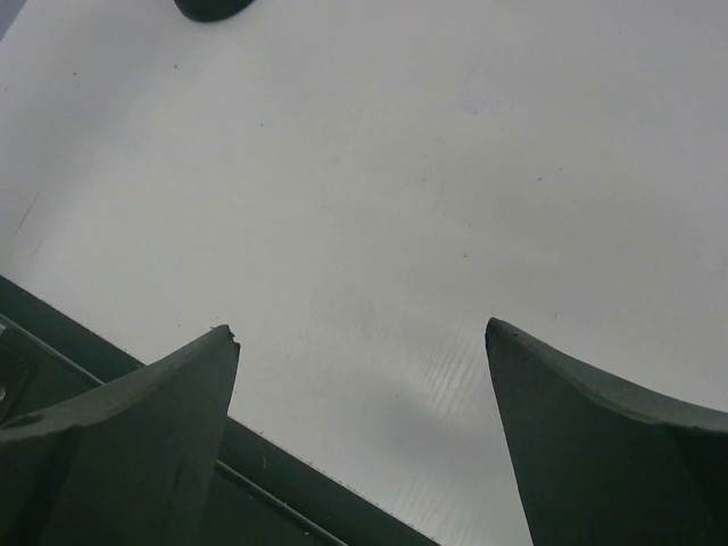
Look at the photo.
Which of the surface at [24, 117] and the surface at [534, 486] is at the greater distance from the camera?

The more distant is the surface at [24, 117].

Which of the surface at [141, 339] and the surface at [387, 486] is at the greater distance from the camera?

The more distant is the surface at [141, 339].

Which of the surface at [52, 472] and the surface at [82, 158] is at the greater distance from the camera?

The more distant is the surface at [82, 158].

So how far away from us is the surface at [654, 453] in this picture in inches?

Depth: 2.5 inches.

I'd like to know the distance between the surface at [387, 486] and the surface at [24, 117]. Give it in inches.

Best guess: 21.8 inches.

